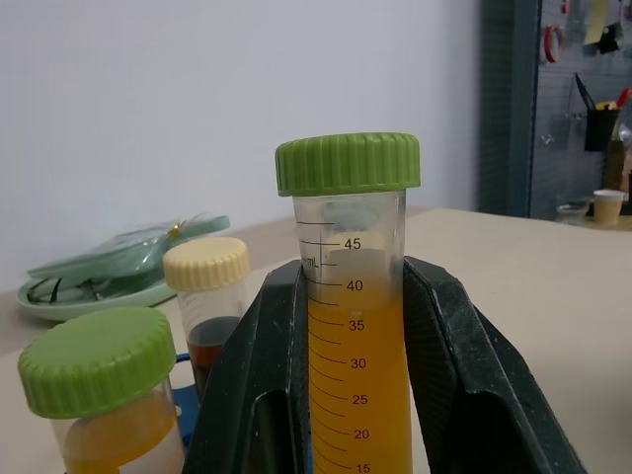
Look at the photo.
Let me know the depth of pixel <387, 169>. -> 7.9 cm
Work out how far pixel <201, 292> is from the camera's viewpoint. -> 14.8 cm
depth from camera for pixel <276, 289> -> 8.1 cm
Please report the distance between the lens and pixel <88, 379>. -> 8.3 cm
